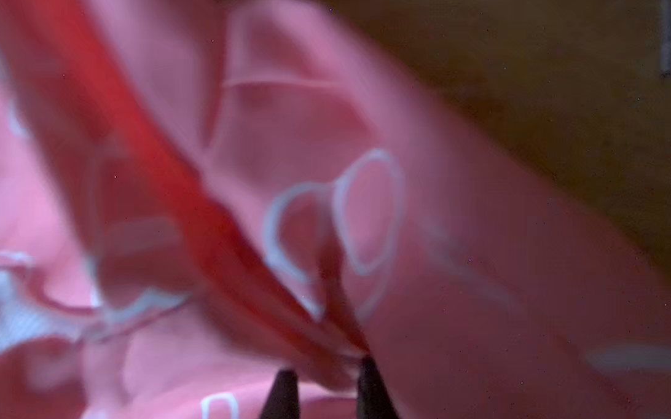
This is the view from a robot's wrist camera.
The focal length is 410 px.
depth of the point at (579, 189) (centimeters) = 7.7
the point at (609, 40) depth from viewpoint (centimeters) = 6.8
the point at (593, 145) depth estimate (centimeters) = 7.4
